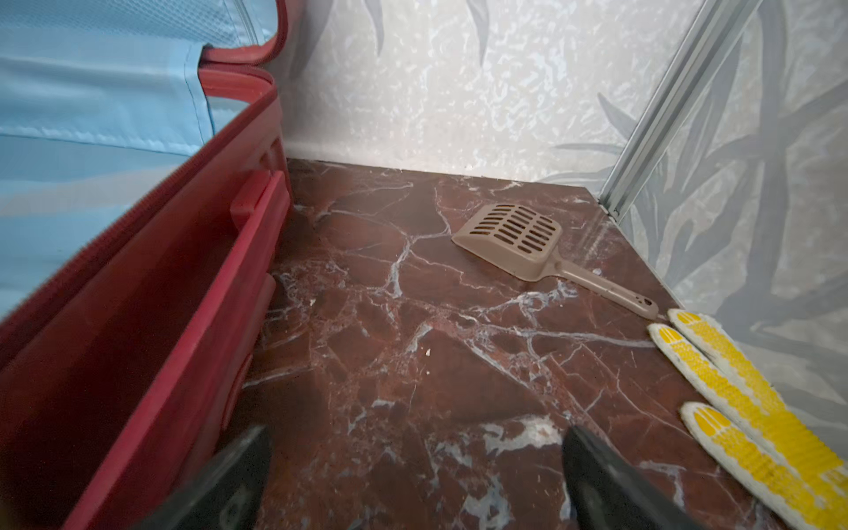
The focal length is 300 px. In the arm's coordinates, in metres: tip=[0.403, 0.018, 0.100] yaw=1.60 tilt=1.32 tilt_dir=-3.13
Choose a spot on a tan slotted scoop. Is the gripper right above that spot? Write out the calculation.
Tan slotted scoop: at (508, 234)
Where the gripper would land: (401, 513)
Gap right in the picture ≈ 0.097 m
Gap up in the picture ≈ 0.208 m
Picture right, in the arm's axes = (cos(yaw), sin(yaw)) = (cos(1.60), sin(1.60)) = (-0.029, 1.000)
Picture up, in the arm's axes = (-sin(yaw), cos(yaw)) = (-1.000, -0.029)
Move = gap right · picture right + gap up · picture up = 0.097 · (-0.029, 1.000) + 0.208 · (-1.000, -0.029) = (-0.211, 0.091) m
Goal = tip + move = (0.403, 0.018) + (-0.211, 0.091) = (0.192, 0.109) m
Length of the move = √((-0.211)² + 0.091²) = 0.230 m
Lined up (within 0.02 m)? 0.230 ≥ 0.02, so no
